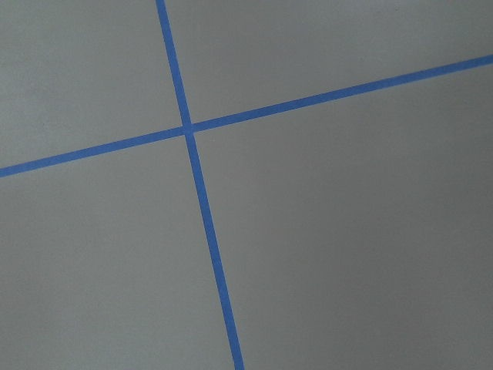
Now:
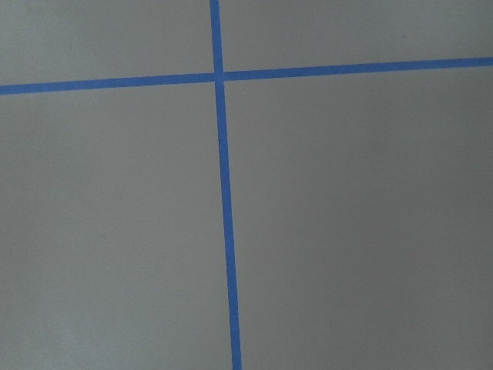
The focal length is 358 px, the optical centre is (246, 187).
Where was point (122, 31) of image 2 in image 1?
[90, 101]
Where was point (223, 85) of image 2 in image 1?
[193, 137]
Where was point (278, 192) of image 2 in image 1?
[264, 232]
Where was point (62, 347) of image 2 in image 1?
out of view
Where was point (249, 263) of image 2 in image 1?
[247, 309]
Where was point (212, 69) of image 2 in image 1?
[180, 123]
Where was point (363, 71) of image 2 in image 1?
[328, 99]
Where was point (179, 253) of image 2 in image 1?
[174, 310]
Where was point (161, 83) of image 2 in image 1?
[133, 145]
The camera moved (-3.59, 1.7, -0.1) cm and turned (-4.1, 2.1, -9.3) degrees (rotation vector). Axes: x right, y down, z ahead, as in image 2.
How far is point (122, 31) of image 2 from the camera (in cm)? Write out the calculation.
Match in image 1: (90, 101)
Lens distortion: small
With the camera's turn undone = (90, 101) rotated by (4.1, -2.1, 9.3) degrees = (89, 45)
Parallax in x = 89 - 122 = -33 px
Pixels from centre = 89 - 246 = -157 px
Depth = (focal length * move right - pixels from centre * move ahead) / parallax = (358 * (-3.59) - (-157) * (-0.1)) / (-33) = (-1285.22 - 15.7) / (-33) = -1300.92 / (-33) = 39.4 cm
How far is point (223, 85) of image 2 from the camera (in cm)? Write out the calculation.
Match in image 1: (193, 137)
Lens distortion: small
With the camera's turn undone = (193, 137) rotated by (4.1, -2.1, 9.3) degrees = (190, 101)
Parallax in x = 190 - 223 = -33 px
Pixels from centre = 190 - 246 = -56 px
Depth = (focal length * move right - pixels from centre * move ahead) / parallax = (358 * (-3.59) - (-56) * (-0.1)) / (-33) = (-1285.22 - 5.6) / (-33) = -1290.82 / (-33) = 39.1 cm
